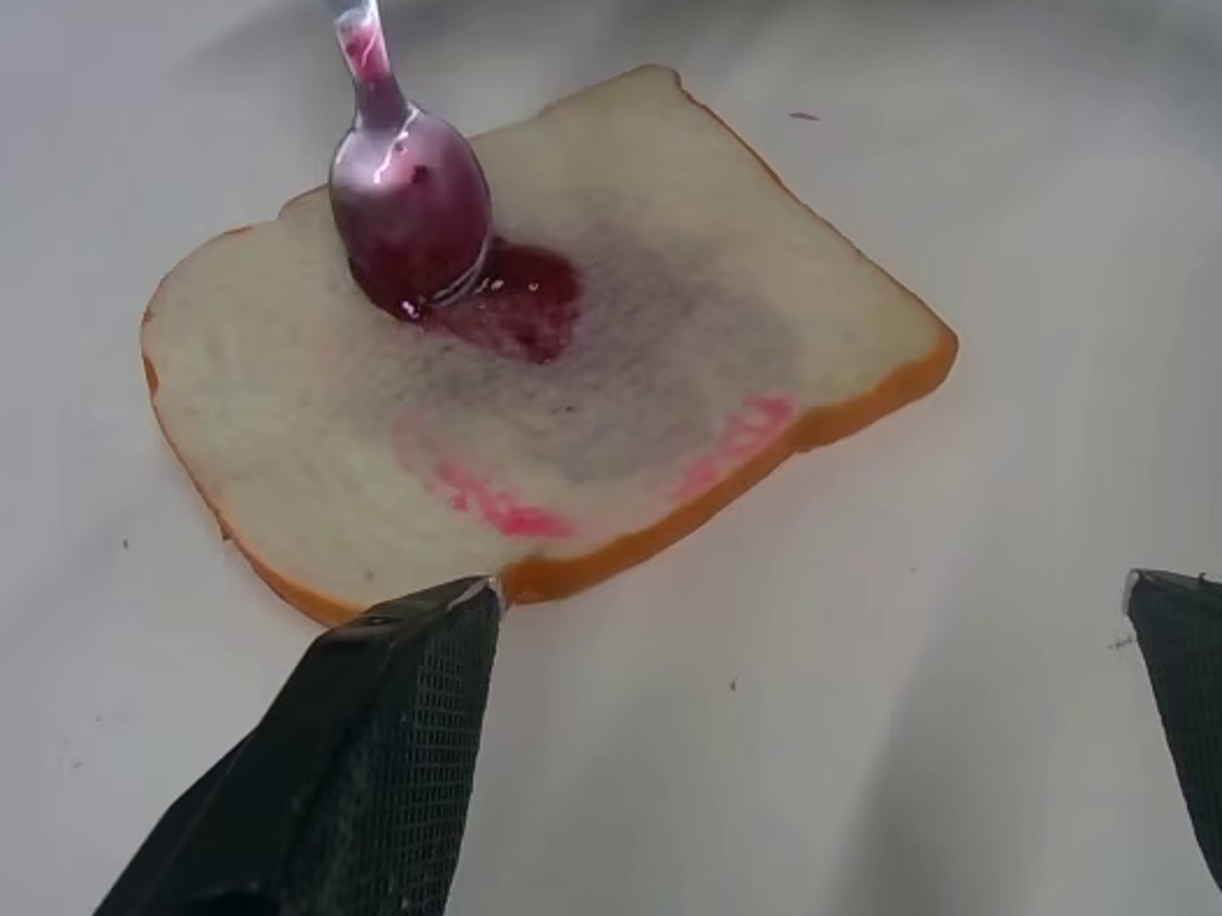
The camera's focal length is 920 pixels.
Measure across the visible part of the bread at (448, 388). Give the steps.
Actual span ~ 12.8 cm
Opposite edges: (212, 507), (805, 211)
Span in pixels = sqrt((805 - 212)**2 + (507 - 211)**2) = 663 px
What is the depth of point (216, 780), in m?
0.07
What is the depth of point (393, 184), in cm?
15.9
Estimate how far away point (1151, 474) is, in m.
0.18
